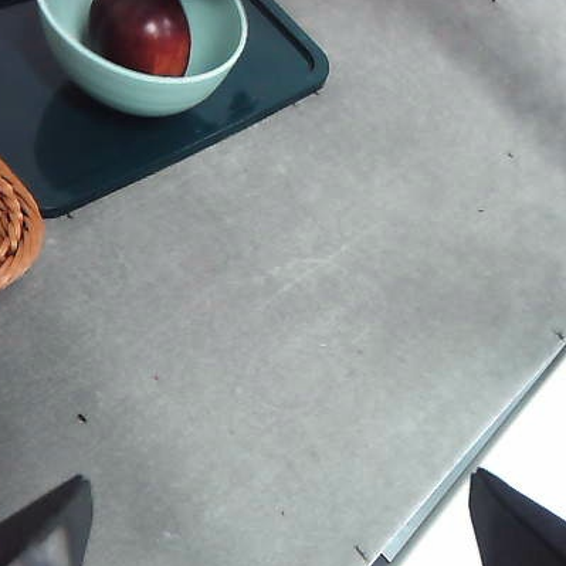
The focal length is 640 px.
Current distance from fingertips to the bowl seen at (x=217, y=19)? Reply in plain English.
Around 0.369 m to the bowl.

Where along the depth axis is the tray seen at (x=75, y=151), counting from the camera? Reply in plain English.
Roughly 0.387 m.

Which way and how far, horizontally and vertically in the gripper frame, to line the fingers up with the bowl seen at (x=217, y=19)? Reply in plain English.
Shift 0.042 m left and 0.115 m up.

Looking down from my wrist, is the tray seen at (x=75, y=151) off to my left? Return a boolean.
true

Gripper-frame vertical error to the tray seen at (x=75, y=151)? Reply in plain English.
Target offset 0.039 m up.

